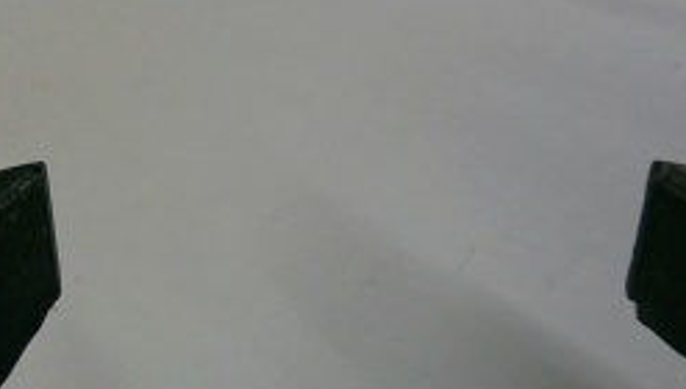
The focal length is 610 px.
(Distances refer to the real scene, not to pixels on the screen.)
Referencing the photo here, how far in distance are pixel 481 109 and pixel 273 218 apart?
6.7 centimetres

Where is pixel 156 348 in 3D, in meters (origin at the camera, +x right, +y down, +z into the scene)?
(-0.047, 0.039, 0.151)

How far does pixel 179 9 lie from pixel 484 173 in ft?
0.46

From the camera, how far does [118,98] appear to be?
0.21m

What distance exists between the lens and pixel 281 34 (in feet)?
0.69

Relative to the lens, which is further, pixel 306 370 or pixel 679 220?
pixel 306 370

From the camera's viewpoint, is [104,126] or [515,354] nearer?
[515,354]

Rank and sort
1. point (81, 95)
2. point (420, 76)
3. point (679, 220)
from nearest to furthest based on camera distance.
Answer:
point (679, 220)
point (420, 76)
point (81, 95)

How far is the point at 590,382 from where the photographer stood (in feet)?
0.43

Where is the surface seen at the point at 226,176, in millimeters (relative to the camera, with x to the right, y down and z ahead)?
(-35, -6, 178)

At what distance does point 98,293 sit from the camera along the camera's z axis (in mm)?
163

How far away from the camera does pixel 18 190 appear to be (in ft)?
0.25

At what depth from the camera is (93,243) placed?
0.17 m

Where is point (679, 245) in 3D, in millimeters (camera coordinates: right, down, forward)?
(45, 7, 86)

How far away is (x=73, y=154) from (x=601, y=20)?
0.570 ft

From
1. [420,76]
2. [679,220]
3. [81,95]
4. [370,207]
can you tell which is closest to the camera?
[679,220]

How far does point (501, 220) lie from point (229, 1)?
137 millimetres

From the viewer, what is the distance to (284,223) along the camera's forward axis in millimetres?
166

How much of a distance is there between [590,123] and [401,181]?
5.3cm

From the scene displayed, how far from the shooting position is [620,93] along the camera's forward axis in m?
0.17

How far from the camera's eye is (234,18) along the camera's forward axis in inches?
8.68

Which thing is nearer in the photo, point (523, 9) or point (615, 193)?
point (615, 193)
